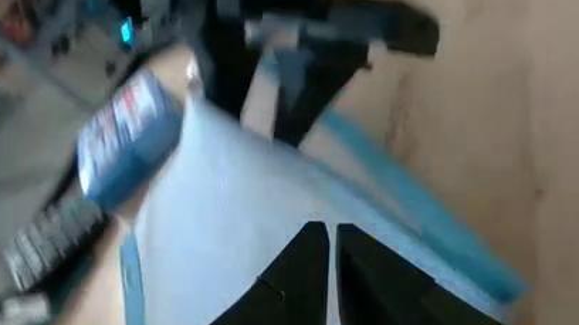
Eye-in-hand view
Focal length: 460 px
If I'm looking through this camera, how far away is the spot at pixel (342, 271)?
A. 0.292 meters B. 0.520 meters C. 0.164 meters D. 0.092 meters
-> D
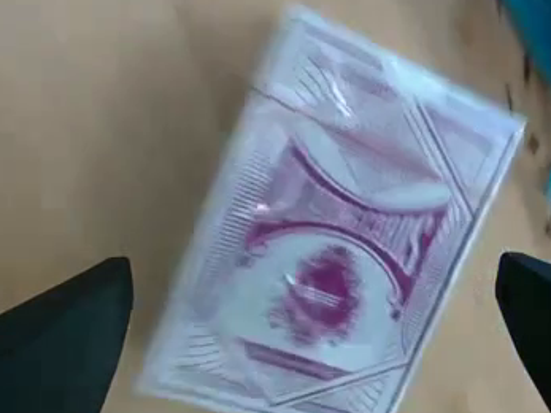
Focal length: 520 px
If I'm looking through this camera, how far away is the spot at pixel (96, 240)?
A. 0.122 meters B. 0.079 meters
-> A
